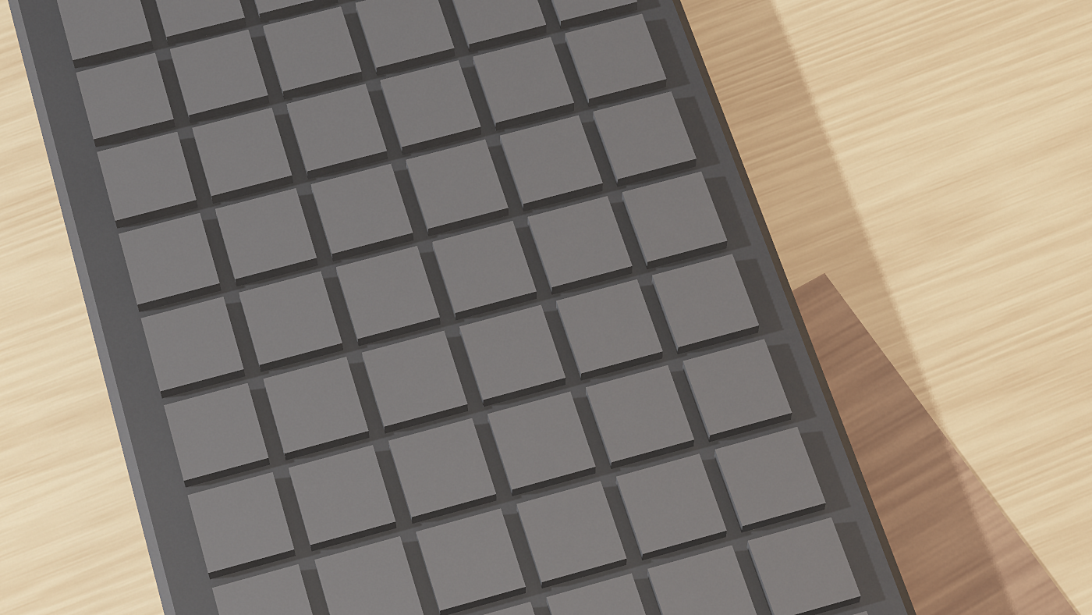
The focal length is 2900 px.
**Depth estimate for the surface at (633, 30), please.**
22.7 in.

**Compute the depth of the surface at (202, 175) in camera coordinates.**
22.2 in.

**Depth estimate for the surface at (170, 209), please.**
22.0 in.

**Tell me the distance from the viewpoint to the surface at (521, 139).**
22.2 in.

